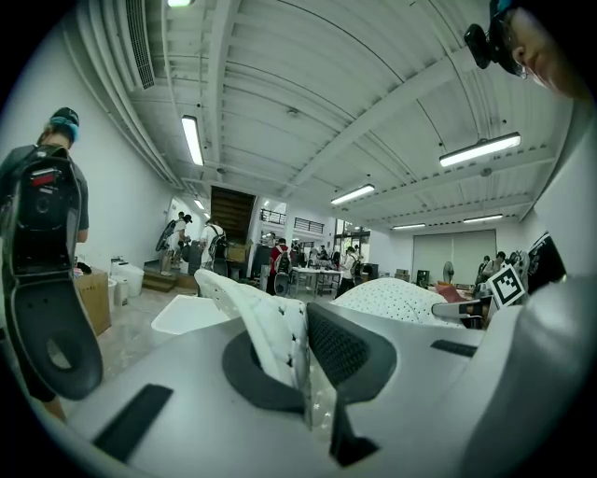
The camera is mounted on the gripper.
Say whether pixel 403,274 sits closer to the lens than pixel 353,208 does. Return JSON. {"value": false}
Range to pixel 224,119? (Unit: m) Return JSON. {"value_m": 1.50}
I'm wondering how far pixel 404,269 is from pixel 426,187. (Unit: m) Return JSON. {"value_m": 4.60}
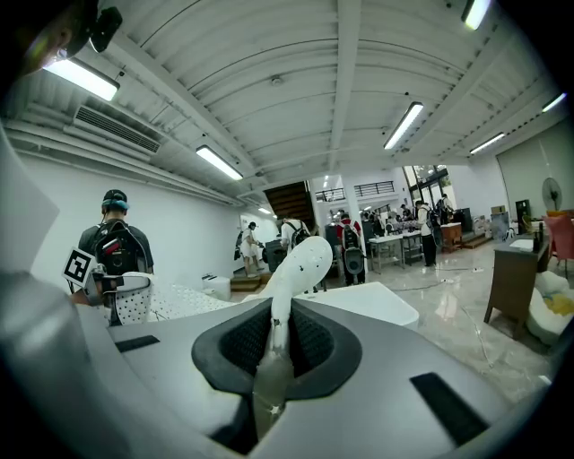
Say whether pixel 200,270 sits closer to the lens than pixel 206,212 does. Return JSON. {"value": true}
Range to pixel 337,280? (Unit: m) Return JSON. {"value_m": 2.95}
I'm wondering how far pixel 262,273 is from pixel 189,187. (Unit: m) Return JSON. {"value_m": 2.80}
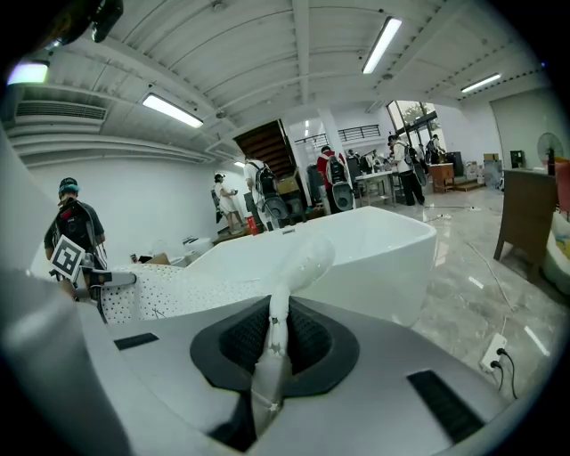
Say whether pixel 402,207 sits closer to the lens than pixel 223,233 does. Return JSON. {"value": true}
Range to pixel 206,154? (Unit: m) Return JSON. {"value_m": 3.12}
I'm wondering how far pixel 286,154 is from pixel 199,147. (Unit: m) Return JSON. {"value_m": 2.57}
